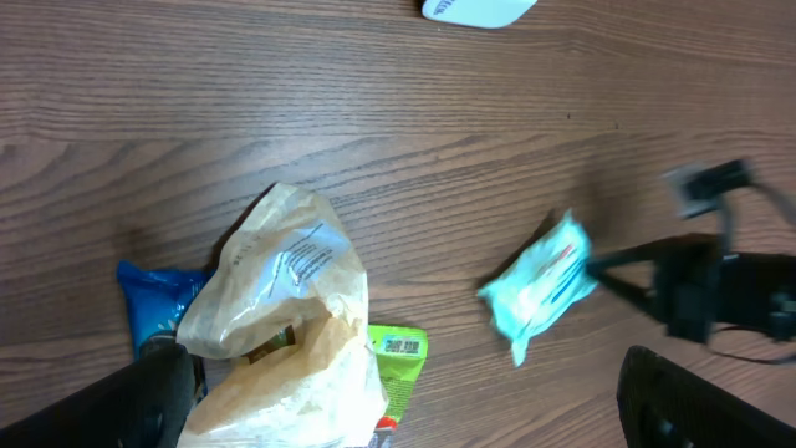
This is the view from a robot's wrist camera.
If we only count the gripper's forward direction, how far is the teal wipes packet at (545,281) from the fingertips in inches? Just the number.
=> 9.2
From the wrist camera, does the teal wipes packet at (545,281) show up left or right of the gripper?
=> right
